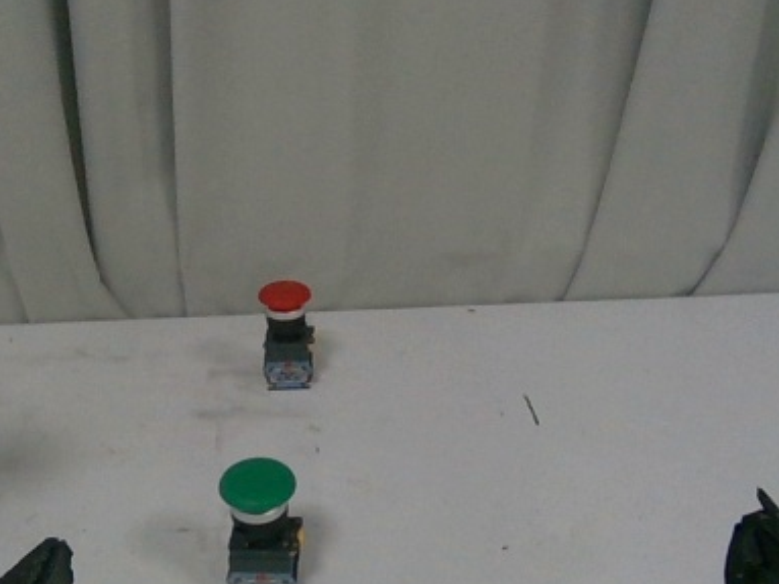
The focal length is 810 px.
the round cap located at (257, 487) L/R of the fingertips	left
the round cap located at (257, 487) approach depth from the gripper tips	0.240 m
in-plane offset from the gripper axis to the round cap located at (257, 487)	left by 0.033 m, down by 0.186 m
